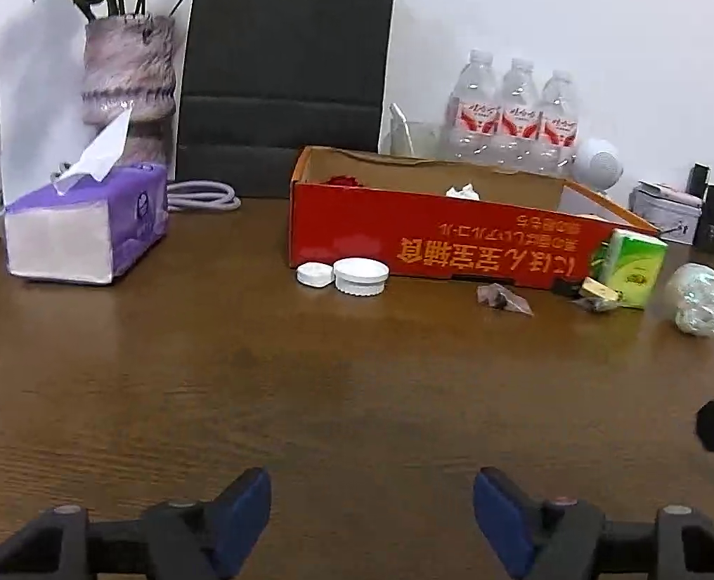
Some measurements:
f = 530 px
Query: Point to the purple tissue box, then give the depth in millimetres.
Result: (87, 226), 338 millimetres
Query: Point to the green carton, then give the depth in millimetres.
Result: (632, 267), 399 millimetres
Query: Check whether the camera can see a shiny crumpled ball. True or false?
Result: True.
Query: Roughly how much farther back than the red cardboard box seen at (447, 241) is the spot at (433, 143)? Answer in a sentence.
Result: The spot at (433, 143) sits deeper in the scene than the red cardboard box seen at (447, 241), by 321 millimetres.
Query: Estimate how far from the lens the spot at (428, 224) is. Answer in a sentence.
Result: The spot at (428, 224) sits 400 millimetres from the camera.
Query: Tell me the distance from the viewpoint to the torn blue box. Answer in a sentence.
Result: The camera can't see the torn blue box from here.
